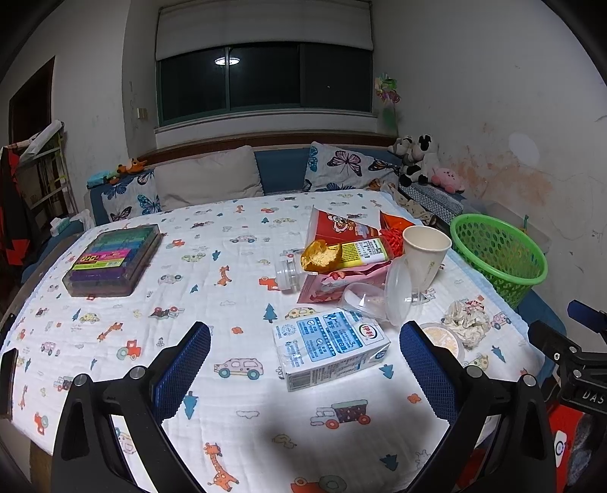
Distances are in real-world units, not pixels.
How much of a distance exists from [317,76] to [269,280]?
86.74 inches

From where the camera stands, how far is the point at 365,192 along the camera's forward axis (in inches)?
27.82

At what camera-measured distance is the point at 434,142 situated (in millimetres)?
1180

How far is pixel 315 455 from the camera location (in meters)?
0.150

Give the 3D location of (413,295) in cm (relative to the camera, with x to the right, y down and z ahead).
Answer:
(16.6, 5.6, 32.1)

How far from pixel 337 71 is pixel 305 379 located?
95.90 inches

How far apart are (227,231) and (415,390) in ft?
1.490

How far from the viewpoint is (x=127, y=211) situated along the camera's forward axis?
1083 millimetres

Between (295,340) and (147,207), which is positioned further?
(147,207)

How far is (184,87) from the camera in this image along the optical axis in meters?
1.507

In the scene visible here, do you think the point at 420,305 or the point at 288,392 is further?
the point at 420,305

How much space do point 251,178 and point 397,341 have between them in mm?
1182

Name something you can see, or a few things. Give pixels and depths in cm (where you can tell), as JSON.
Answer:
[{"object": "crumpled paper ball", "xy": [467, 322], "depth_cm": 22.0}, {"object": "blue-and-white milk carton", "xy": [330, 347], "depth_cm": 20.6}, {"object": "green mesh basket", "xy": [499, 256]}, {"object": "paper cup", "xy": [425, 254], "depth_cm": 27.8}]

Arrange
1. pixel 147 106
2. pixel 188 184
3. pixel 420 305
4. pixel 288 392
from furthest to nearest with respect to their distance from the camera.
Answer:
pixel 147 106
pixel 188 184
pixel 420 305
pixel 288 392

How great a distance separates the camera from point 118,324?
262 millimetres

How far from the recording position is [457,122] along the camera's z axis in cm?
100.9

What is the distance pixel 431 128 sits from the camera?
1.254m

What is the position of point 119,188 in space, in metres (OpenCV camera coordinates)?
(-1.125, -0.429, 1.056)
